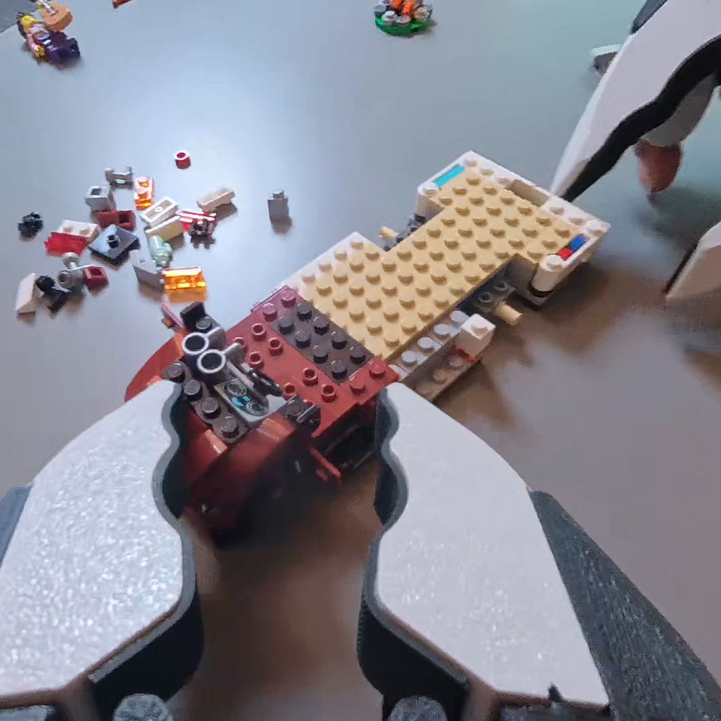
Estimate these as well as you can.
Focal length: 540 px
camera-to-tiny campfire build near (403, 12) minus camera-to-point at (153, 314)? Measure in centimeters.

13.1 cm

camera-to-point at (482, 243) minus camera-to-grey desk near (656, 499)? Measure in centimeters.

2.9 cm

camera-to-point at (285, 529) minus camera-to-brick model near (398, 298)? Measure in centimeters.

-2.7 cm

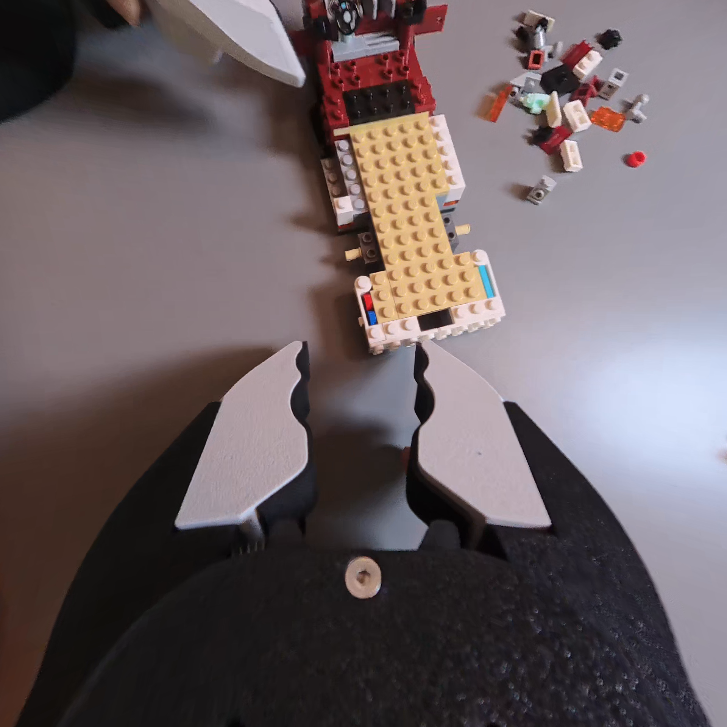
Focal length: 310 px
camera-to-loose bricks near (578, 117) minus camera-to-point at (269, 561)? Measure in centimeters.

12.0 cm

